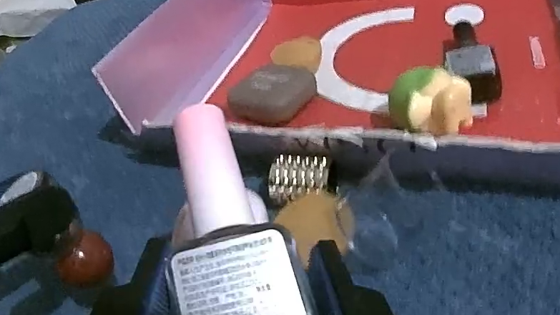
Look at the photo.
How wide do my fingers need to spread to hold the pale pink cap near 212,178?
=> 1.6 centimetres
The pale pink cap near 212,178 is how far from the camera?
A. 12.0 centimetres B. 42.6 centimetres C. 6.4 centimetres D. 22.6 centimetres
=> A. 12.0 centimetres
